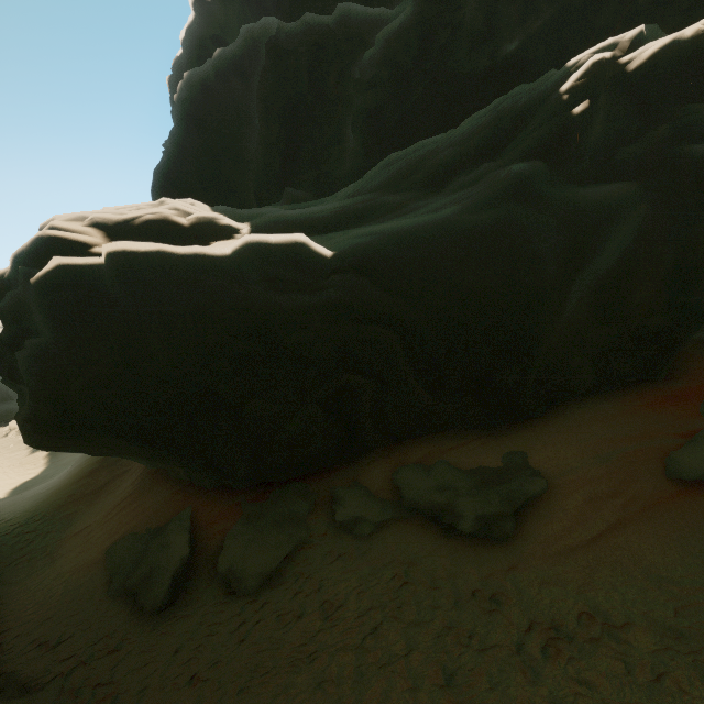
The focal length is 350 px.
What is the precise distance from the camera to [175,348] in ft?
29.0

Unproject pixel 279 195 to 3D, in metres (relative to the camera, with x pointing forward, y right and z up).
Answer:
(25.25, -5.17, 11.24)

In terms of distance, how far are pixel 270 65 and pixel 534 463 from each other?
26.6 meters

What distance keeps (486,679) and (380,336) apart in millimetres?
7074

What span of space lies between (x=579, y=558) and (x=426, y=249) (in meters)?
6.91

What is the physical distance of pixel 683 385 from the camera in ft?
30.7

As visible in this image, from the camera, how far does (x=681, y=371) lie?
9820 millimetres

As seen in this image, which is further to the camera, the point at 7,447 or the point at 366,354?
the point at 7,447

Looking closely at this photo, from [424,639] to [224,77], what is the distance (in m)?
30.3

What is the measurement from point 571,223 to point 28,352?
13.3 meters

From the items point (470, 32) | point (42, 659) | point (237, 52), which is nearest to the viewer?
point (42, 659)

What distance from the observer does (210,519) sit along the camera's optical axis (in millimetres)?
10453

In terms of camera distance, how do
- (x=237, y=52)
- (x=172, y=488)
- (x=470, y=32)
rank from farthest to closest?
(x=237, y=52) > (x=470, y=32) > (x=172, y=488)

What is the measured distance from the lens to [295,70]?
22.2m

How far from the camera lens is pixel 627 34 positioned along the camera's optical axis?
10844 mm

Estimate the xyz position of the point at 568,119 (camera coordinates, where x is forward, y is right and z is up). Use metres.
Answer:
(9.40, 5.77, 6.21)

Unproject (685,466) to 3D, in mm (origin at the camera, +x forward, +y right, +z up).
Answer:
(7434, 7050, -2428)

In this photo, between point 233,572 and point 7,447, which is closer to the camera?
point 233,572

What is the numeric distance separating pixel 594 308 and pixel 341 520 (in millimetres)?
8764

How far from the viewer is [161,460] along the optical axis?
10797 mm

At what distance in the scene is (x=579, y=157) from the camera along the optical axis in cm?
965

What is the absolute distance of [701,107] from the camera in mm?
8875

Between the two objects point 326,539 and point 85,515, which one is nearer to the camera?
point 326,539
